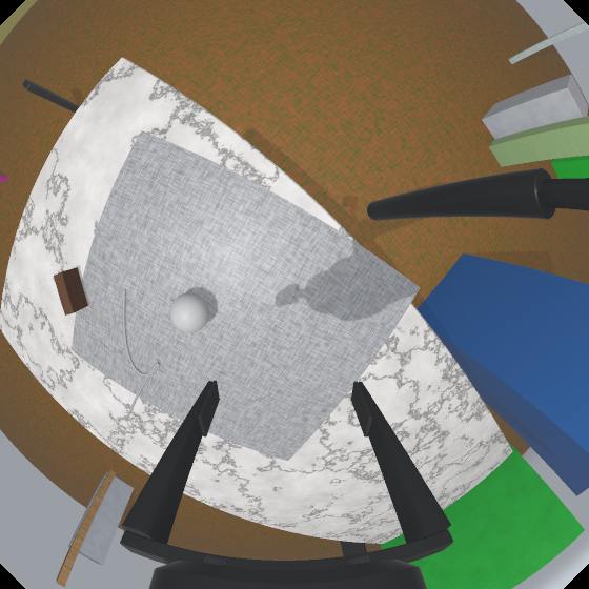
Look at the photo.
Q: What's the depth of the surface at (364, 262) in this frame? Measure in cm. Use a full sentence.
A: The surface at (364, 262) has a depth from the camera of 26.8 centimetres.
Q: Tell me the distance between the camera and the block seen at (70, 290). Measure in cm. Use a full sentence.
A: Seen from the camera, the block seen at (70, 290) lies at a depth of 22.4 centimetres.
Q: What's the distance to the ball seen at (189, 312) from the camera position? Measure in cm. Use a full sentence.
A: The camera sees the ball seen at (189, 312) at a depth of 22.7 centimetres.
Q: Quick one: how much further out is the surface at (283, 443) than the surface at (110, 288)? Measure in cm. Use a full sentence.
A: Taking the surface at (110, 288) as the reference, the surface at (283, 443) is farther away by 7.6 centimetres.
